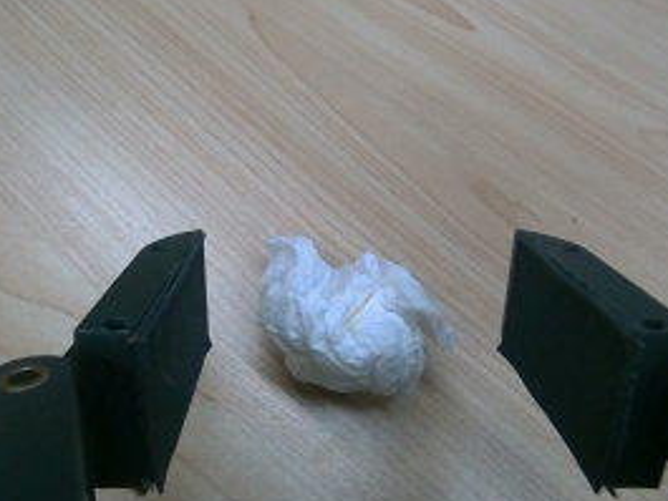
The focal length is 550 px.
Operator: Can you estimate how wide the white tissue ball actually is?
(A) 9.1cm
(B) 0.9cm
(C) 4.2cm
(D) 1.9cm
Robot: (C) 4.2cm
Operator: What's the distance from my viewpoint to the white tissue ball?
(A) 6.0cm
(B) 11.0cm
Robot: (B) 11.0cm
